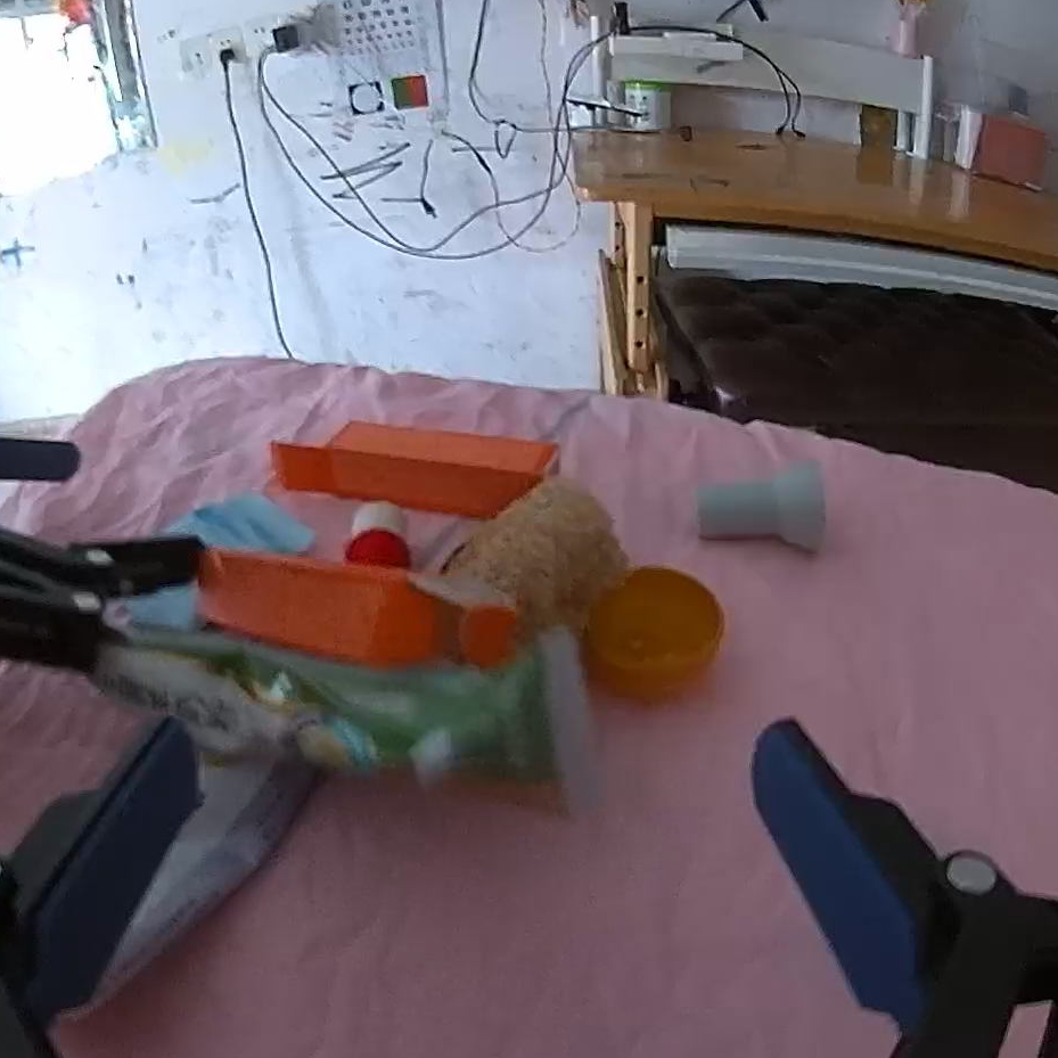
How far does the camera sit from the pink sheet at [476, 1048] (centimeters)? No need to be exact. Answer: It's 13 centimeters away.
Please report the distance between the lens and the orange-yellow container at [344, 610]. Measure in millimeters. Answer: Around 172 millimeters.
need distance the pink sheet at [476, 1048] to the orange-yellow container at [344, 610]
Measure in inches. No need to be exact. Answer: Around 4 inches.
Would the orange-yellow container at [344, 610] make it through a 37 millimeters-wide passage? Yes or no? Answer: yes
